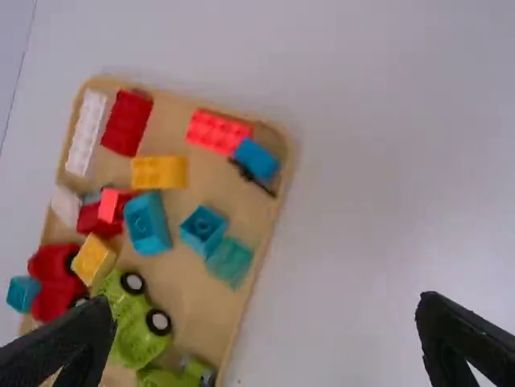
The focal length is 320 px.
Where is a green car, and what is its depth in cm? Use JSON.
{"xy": [143, 332], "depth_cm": 30.4}
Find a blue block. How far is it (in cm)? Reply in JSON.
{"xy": [143, 211], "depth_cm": 31.1}
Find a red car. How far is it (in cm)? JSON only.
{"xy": [63, 289], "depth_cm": 34.2}
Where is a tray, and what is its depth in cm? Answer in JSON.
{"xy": [206, 310], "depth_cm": 31.1}
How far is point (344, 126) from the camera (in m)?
0.27
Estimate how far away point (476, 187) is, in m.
0.24
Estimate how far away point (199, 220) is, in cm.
29.0
